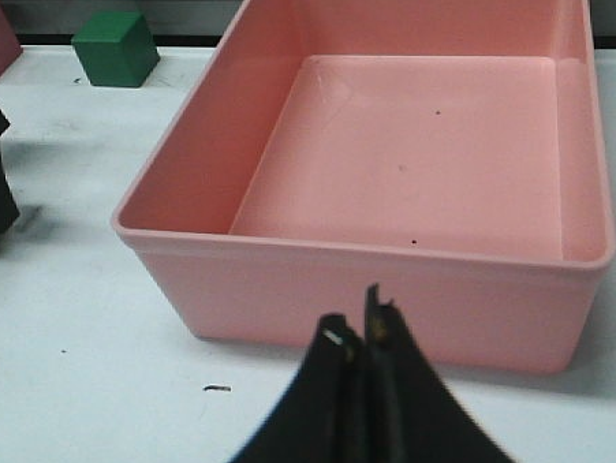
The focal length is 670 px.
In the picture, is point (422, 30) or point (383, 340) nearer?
point (383, 340)

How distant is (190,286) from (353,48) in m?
0.30

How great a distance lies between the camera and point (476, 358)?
0.36 m

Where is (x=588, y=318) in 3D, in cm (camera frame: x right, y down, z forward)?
(15.9, 5.0, 37.9)

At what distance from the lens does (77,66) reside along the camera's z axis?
2.138 feet

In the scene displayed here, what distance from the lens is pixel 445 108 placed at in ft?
1.71

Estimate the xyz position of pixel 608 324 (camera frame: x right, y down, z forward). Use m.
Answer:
(0.168, 0.052, 0.374)

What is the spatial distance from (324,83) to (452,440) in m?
0.51

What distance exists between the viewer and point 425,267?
12.01 inches

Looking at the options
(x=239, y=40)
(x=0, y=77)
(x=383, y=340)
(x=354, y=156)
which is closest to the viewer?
(x=383, y=340)

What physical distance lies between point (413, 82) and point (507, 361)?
0.27 meters

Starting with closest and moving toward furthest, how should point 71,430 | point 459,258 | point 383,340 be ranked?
point 383,340 < point 459,258 < point 71,430

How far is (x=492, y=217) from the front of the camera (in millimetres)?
437

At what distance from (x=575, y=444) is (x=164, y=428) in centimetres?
21.3

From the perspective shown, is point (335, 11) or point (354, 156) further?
point (335, 11)

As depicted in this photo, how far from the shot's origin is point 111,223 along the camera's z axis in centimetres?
34.1

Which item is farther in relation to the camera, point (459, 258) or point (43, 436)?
point (43, 436)

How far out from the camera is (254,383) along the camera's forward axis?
38.7 cm

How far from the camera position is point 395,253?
0.30 metres

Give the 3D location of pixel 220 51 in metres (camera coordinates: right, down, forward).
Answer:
(-0.057, -0.118, 0.438)

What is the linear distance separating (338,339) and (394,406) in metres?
0.02

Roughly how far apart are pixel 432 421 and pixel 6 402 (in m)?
0.38

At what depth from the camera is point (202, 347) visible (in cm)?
40.9
